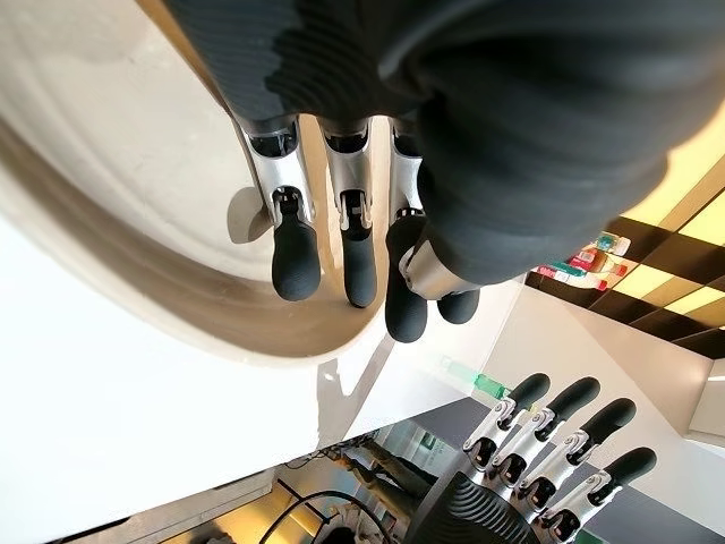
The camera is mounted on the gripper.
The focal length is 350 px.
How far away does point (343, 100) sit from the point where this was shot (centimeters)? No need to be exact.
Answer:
Around 8 cm.
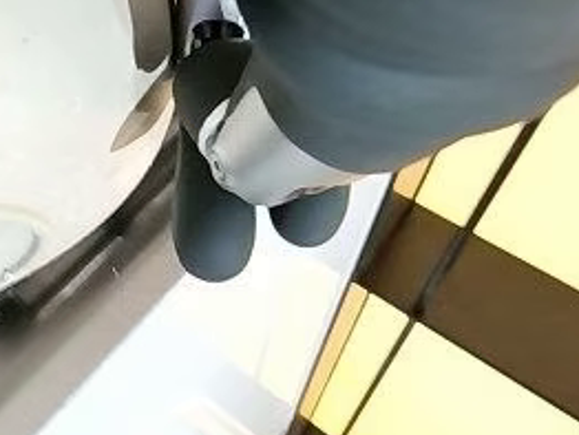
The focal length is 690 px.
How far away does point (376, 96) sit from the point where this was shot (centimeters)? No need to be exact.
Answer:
Around 7 cm.
